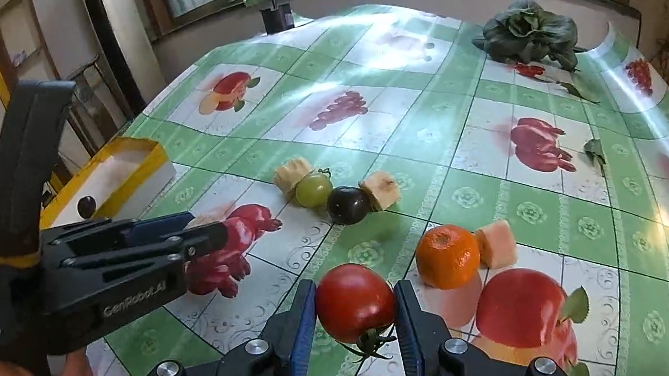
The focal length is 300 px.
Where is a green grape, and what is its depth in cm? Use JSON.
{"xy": [312, 191], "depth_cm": 21.4}
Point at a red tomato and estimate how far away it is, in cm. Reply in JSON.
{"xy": [353, 299], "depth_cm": 10.7}
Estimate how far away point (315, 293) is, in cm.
11.6
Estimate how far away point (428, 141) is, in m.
0.26
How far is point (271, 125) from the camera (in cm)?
33.4
